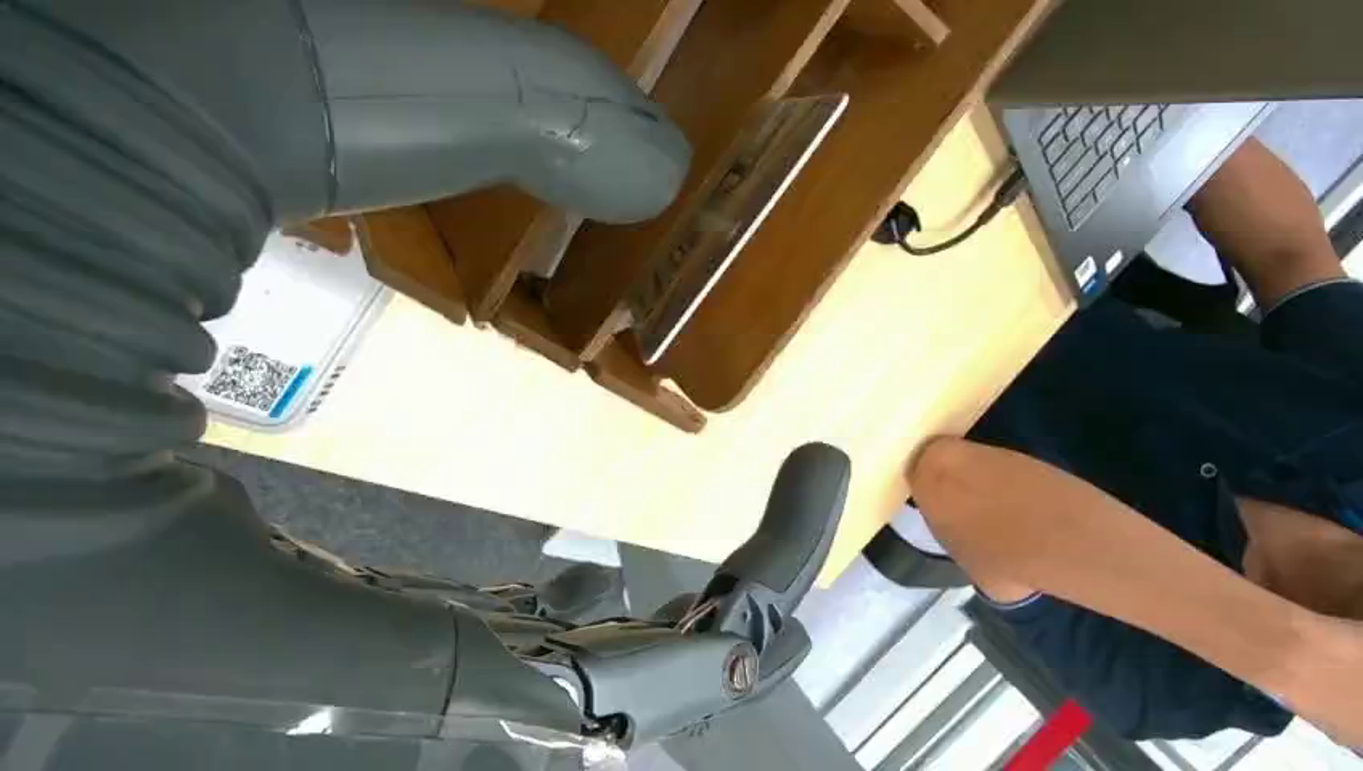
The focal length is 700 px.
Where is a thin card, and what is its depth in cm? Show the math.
Location: (732, 217)
Edge pixels: (636, 334), (809, 96)
Apparent size = √((809 - 636)² + (334 - 96)²) = 294 px
Physical size ≈ 5.4 cm
Distance = focal length · physical size / apparent size = 700 · 5.4 / 294 = 12.9 cm
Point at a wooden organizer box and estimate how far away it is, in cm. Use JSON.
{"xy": [802, 227], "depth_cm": 16.2}
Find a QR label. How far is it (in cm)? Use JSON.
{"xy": [251, 379], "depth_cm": 21.4}
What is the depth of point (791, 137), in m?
0.122
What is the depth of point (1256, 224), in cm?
65.6
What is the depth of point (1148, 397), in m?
0.628
